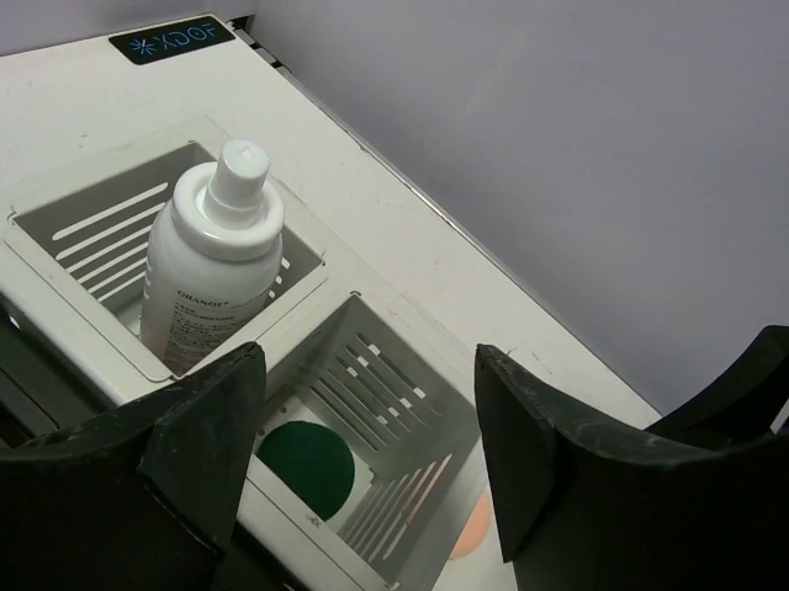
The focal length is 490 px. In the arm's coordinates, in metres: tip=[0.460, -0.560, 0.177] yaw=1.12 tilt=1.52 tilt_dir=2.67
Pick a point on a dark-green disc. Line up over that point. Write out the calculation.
Dark-green disc: pixel (303, 467)
Going straight down, the gripper lands at: (266, 468)
Gap right in the picture ≈ 0.020 m
Gap up in the picture ≈ 0.003 m
Picture right, in the arm's axes = (cos(yaw), sin(yaw)) = (cos(1.12), sin(1.12)) = (0.436, 0.900)
Picture up, in the arm's axes = (-sin(yaw), cos(yaw)) = (-0.900, 0.436)
Move = gap right · picture right + gap up · picture up = 0.020 · (0.436, 0.900) + 0.003 · (-0.900, 0.436) = (0.006, 0.019) m
Target = tip + move = (0.460, -0.560) + (0.006, 0.019) = (0.466, -0.541) m
Distance to move = √(0.006² + 0.019²) = 0.01992 m
Lined up already (within 0.02 m)? 0.01992 < 0.02, so yes
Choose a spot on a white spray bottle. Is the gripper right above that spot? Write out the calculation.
White spray bottle: pixel (211, 265)
Going straight down, the gripper lands at: (266, 468)
Gap right in the picture ≈ -0.051 m
Gap up in the picture ≈ 0.022 m
Picture right, in the arm's axes = (cos(yaw), sin(yaw)) = (cos(1.12), sin(1.12)) = (0.436, 0.900)
Picture up, in the arm's axes = (-sin(yaw), cos(yaw)) = (-0.900, 0.436)
Move = gap right · picture right + gap up · picture up = -0.051 · (0.436, 0.900) + 0.022 · (-0.900, 0.436) = (-0.042, -0.036) m
Target = tip + move = (0.460, -0.560) + (-0.042, -0.036) = (0.418, -0.596) m
Distance to move = √((-0.042)² + (-0.036)²) = 0.055 m
Lined up (within 0.02 m)? 0.055 ≥ 0.02, so no
